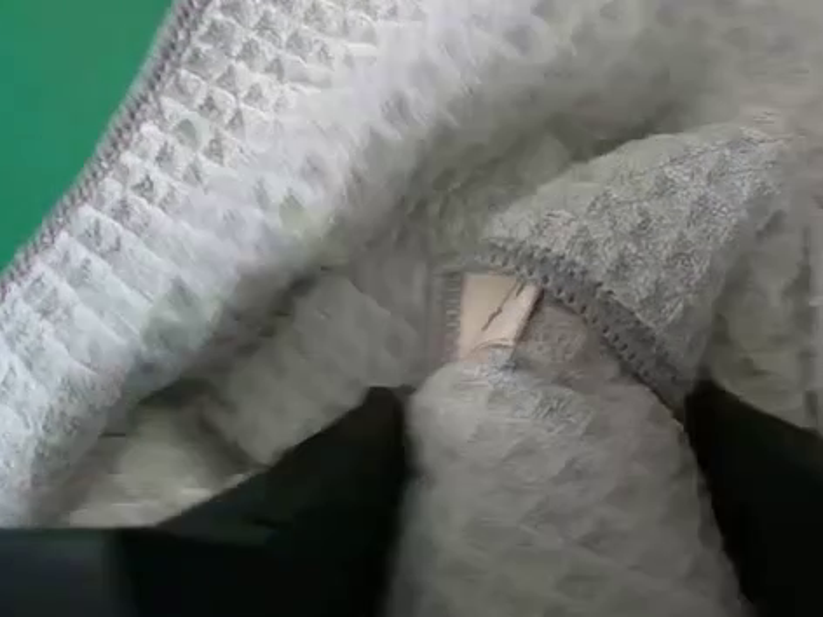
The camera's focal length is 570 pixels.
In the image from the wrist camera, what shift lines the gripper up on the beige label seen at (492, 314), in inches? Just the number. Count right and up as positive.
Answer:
[-0.4, 1.0]
